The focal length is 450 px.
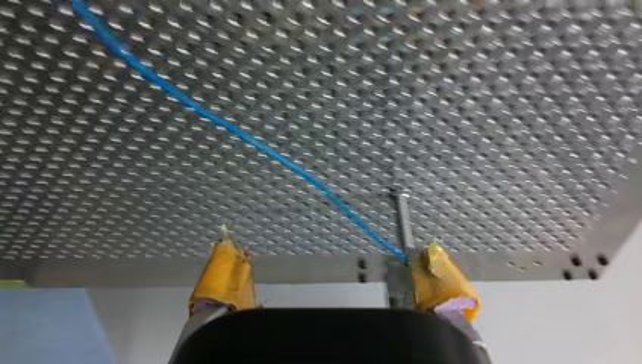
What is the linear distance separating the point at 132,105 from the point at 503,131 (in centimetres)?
30.0

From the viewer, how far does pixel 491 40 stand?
1.047 ft

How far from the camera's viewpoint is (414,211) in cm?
45.7

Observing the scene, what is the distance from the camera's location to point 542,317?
3.170 feet

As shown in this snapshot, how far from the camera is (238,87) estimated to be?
347mm

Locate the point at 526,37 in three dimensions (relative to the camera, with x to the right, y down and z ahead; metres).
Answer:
(0.141, -0.109, 0.317)

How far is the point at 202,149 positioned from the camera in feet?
1.294

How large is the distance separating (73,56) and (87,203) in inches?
6.70

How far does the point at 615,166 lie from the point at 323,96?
0.273 meters

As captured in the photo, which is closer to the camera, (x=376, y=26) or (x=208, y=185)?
(x=376, y=26)

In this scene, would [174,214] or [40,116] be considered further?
[174,214]

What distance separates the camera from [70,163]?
1.335 feet

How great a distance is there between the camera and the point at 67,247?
503 millimetres

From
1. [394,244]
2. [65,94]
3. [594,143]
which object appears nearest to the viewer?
[65,94]

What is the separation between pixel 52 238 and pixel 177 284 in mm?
146

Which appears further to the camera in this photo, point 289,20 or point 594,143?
point 594,143

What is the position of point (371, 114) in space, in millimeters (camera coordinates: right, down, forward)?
(39, -65, 367)

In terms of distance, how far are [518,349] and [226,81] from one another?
37.70 inches

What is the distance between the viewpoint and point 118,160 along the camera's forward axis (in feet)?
1.324

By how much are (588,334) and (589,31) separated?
2.920 feet

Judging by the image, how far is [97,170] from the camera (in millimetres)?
415

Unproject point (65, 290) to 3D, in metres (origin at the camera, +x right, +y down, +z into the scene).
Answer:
(-0.360, 0.134, 0.641)

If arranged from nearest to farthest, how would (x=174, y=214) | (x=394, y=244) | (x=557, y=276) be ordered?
(x=174, y=214) → (x=394, y=244) → (x=557, y=276)
